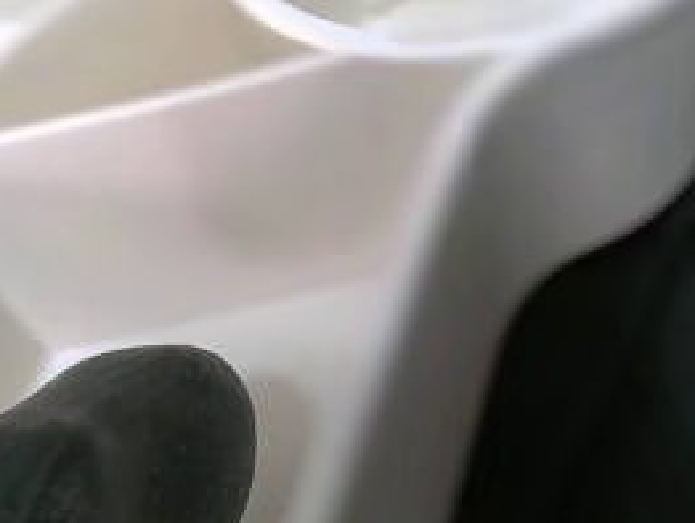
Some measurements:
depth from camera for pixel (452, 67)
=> 3.8 in
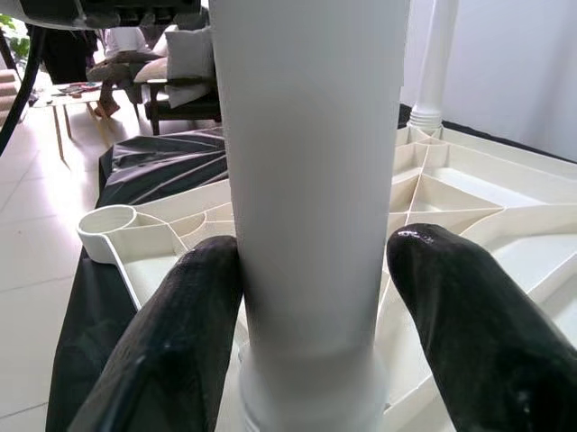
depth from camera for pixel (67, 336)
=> 9.2 in
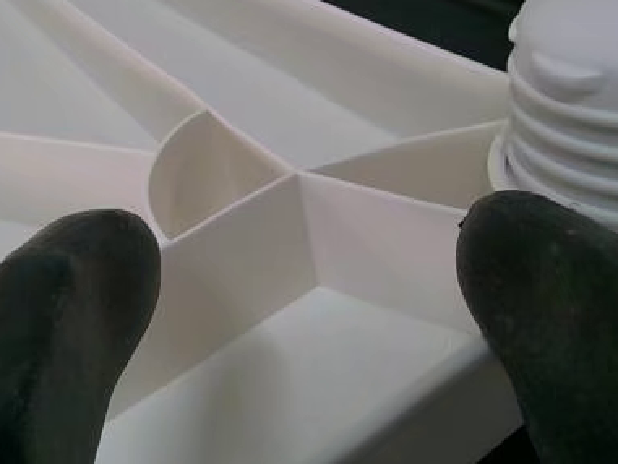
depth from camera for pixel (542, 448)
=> 3.4 in
